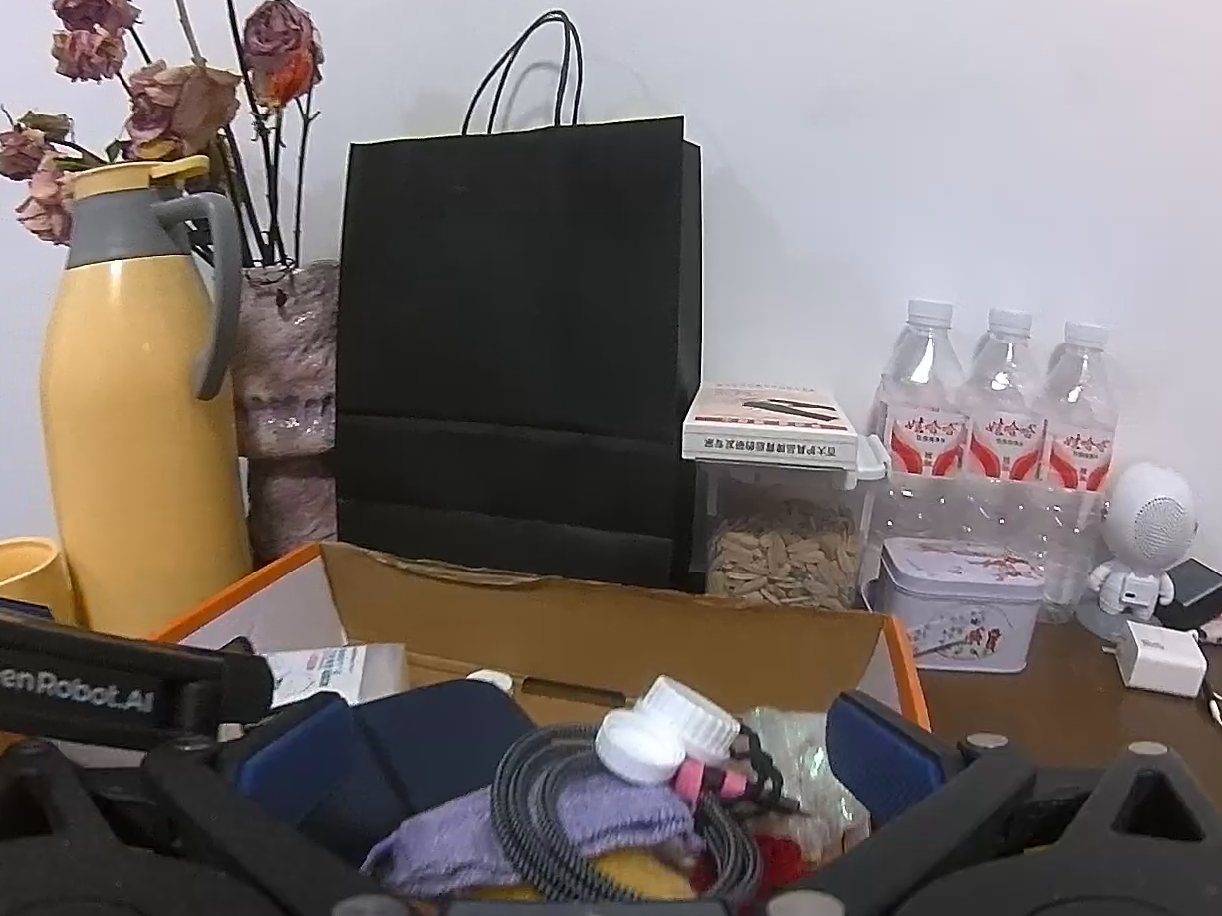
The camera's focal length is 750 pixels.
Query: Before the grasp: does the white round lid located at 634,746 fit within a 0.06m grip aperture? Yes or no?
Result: Yes.
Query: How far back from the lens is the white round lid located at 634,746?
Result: 0.235m.
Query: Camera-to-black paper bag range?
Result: 0.456m.
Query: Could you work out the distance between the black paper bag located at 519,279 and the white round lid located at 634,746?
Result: 0.321m.
